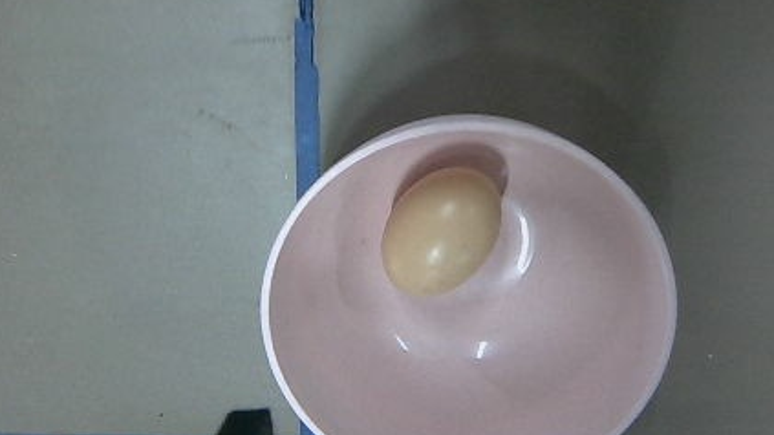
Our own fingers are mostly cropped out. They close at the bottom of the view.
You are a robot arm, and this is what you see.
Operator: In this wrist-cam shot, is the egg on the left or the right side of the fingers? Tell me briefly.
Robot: The egg lies to the gripper's left.
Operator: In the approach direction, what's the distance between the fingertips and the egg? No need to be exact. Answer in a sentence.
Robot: Ignoring sideways offset, the egg is ahead of the fingertips along the gripper's pointing direction by 168 mm.
